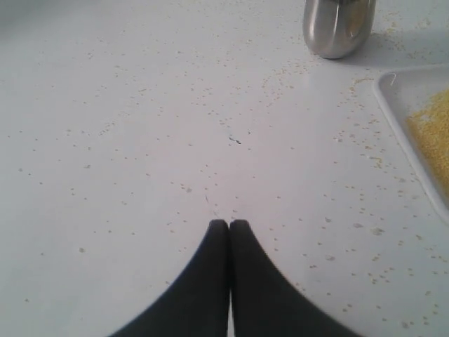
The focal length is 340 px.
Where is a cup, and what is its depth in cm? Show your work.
Pixel: (337, 29)
Edges: (302, 29), (371, 29)
Size in pixels = 371 - 302 = 69 px
Actual size ≈ 7.3 cm
Distance from the camera = focal length · actual size / size in pixels = 340 · 7.3 / 69 = 36.0 cm
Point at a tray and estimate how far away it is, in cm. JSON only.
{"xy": [393, 81], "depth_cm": 35.1}
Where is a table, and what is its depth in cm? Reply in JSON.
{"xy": [140, 140], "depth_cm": 33.8}
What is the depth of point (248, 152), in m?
0.314
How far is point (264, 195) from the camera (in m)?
0.280
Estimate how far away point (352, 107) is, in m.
0.341
